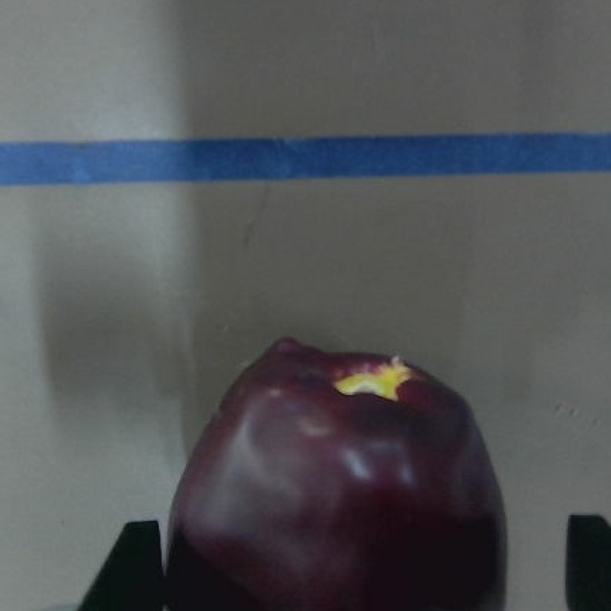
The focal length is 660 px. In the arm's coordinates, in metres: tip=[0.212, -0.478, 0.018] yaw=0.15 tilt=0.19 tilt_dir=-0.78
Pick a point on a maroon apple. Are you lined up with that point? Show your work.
Maroon apple: pixel (335, 477)
Where the gripper would land: (360, 532)
Gap right in the picture ≈ -0.008 m
Gap up in the picture ≈ 0.023 m
Picture right, in the arm's axes = (cos(yaw), sin(yaw)) = (cos(0.15), sin(0.15)) = (0.989, 0.149)
Picture up, in the arm's axes = (-sin(yaw), cos(yaw)) = (-0.149, 0.989)
Move = gap right · picture right + gap up · picture up = -0.008 · (0.989, 0.149) + 0.023 · (-0.149, 0.989) = (-0.011, 0.022) m
Target = tip + move = (0.212, -0.478) + (-0.011, 0.022) = (0.201, -0.456) m
Distance to move = √((-0.011)² + 0.022²) = 0.025 m
Lined up (within 0.02 m)? 0.025 ≥ 0.02, so no
